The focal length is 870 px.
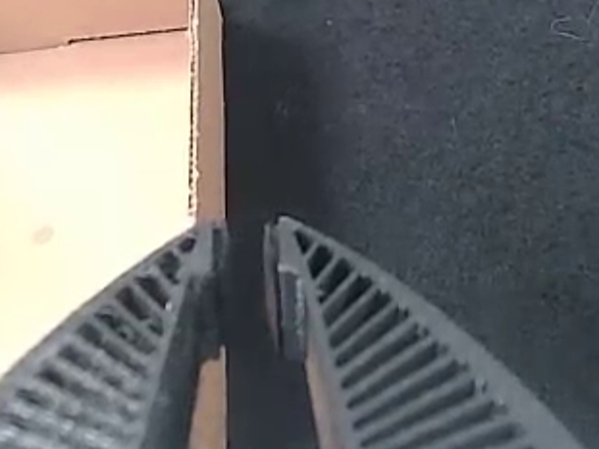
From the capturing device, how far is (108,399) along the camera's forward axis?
0.334 feet

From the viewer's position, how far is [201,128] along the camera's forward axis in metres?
0.197

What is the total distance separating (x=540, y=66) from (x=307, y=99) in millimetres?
70

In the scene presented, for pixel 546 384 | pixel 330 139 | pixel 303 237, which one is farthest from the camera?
pixel 330 139

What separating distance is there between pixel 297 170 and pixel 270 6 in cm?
6.4

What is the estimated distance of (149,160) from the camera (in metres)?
0.257

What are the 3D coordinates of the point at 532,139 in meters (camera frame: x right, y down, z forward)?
(0.065, -0.024, 0.243)

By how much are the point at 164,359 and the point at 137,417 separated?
1.0cm

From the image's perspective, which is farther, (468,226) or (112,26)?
(112,26)

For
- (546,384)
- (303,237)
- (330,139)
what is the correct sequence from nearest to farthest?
(303,237), (546,384), (330,139)

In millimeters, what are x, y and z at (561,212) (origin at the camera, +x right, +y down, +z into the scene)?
(69, -3, 231)

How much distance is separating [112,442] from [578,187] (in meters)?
0.171

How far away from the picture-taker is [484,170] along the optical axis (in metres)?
0.240

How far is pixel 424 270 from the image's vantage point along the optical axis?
0.229m

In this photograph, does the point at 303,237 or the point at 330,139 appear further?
the point at 330,139

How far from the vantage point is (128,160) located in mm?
258

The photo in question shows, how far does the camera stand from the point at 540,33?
0.260 metres

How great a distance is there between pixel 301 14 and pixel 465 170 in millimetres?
78

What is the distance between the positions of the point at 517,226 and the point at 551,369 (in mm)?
38

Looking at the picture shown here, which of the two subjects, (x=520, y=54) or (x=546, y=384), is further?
(x=520, y=54)

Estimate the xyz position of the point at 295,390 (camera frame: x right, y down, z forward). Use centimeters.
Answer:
(-0.1, 4.0, 21.8)

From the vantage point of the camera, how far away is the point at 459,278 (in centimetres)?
22.6

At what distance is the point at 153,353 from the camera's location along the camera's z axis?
0.110 meters
